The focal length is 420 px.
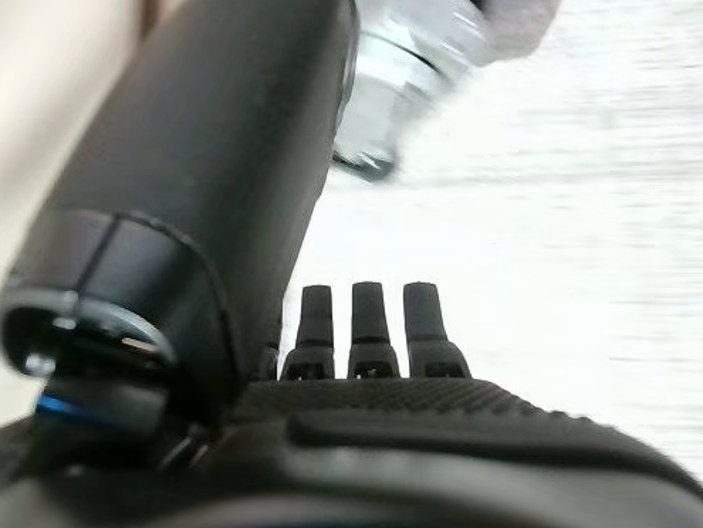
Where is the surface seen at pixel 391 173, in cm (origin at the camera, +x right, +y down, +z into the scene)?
(5.0, -11.7, 57.0)

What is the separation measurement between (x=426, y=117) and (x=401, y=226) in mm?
140

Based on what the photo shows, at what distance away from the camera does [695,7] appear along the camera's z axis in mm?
538

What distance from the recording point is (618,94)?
1.798ft

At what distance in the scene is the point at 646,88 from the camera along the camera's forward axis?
0.55 m

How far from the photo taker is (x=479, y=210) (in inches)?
22.28

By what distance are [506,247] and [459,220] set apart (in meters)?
0.07

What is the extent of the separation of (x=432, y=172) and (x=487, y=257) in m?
0.13

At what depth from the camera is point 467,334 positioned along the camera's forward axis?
0.58m

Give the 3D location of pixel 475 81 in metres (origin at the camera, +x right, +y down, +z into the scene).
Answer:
(0.149, -0.224, 0.560)

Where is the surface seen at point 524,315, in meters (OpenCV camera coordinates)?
(0.216, 0.066, 0.573)

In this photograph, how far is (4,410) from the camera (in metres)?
0.29

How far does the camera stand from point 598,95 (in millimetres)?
550

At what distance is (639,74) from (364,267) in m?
0.39

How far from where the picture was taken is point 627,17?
21.43 inches

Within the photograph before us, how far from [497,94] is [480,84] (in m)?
0.02

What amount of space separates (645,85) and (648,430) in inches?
16.46

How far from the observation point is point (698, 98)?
0.54 m
